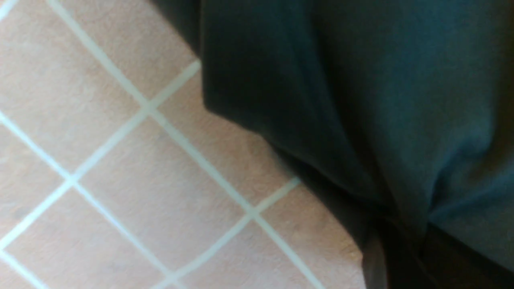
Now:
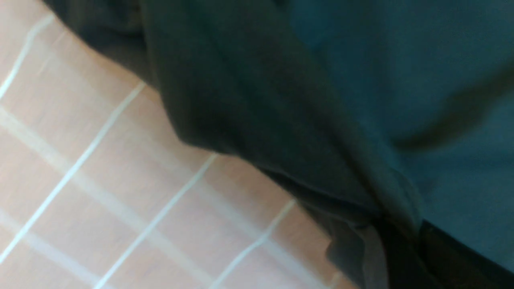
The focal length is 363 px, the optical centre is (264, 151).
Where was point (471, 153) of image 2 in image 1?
out of view
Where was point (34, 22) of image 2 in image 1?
out of view
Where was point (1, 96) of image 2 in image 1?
out of view
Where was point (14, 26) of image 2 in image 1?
out of view
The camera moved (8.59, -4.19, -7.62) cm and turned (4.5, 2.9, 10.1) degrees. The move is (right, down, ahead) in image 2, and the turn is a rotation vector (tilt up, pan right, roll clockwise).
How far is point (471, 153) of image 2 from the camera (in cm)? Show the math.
Match in image 1: out of view, so can't triangulate
Depth by eye ≈ 17.6 cm
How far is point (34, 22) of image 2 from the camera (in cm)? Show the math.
Match in image 1: out of view, so can't triangulate
Depth by eye ≈ 16.6 cm
